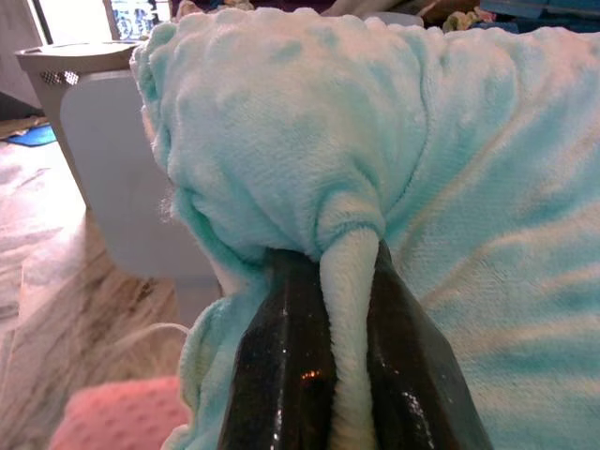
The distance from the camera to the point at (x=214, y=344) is 10.9 cm.
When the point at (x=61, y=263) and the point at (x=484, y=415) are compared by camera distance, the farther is the point at (x=61, y=263).
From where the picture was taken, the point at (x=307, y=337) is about 6.1 cm away.
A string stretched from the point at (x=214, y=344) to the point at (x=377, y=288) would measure 6.1 cm.
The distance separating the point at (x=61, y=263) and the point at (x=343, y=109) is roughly 133.9 cm.
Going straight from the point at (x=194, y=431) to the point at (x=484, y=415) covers 7.3 cm.
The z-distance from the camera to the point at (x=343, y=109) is 8.4 cm.
